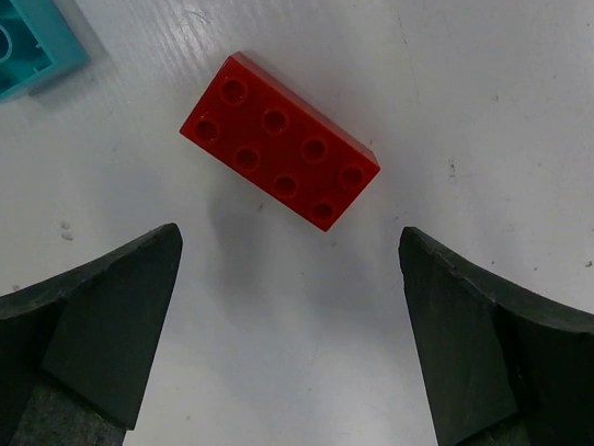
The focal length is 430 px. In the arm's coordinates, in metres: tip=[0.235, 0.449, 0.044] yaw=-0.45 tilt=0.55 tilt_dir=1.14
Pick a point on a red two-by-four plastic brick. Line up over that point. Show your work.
Red two-by-four plastic brick: pixel (280, 156)
Where the gripper would land: (291, 207)
Gap right in the image: about -0.002 m
Gap up in the image: about 0.027 m
Image right, in the arm's axes = (cos(yaw), sin(yaw)) = (cos(-0.45), sin(-0.45)) = (0.900, -0.435)
Image up, in the arm's axes = (-sin(yaw), cos(yaw)) = (0.435, 0.900)
Move = gap right * image right + gap up * image up = -0.002 * (0.900, -0.435) + 0.027 * (0.435, 0.900) = (0.010, 0.025) m
New position = tip + move = (0.235, 0.449) + (0.010, 0.025) = (0.245, 0.474) m
Distance to move = sqrt(0.010^2 + 0.025^2) = 0.027 m
Lined up before moving (within 0.02 m)? 0.027 >= 0.02, so no
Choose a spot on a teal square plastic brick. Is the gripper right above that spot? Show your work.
Teal square plastic brick: pixel (13, 34)
Where the gripper would land: (291, 207)
Gap right in the image: about -0.083 m
Gap up in the image: about 0.066 m
Image right, in the arm's axes = (cos(yaw), sin(yaw)) = (cos(-0.45), sin(-0.45)) = (0.900, -0.435)
Image up, in the arm's axes = (-sin(yaw), cos(yaw)) = (0.435, 0.900)
Move = gap right * image right + gap up * image up = -0.083 * (0.900, -0.435) + 0.066 * (0.435, 0.900) = (-0.046, 0.096) m
New position = tip + move = (0.235, 0.449) + (-0.046, 0.096) = (0.189, 0.545) m
Distance to move = sqrt((-0.046)^2 + 0.096^2) = 0.106 m
Lined up (within 0.02 m)? 0.106 >= 0.02, so no
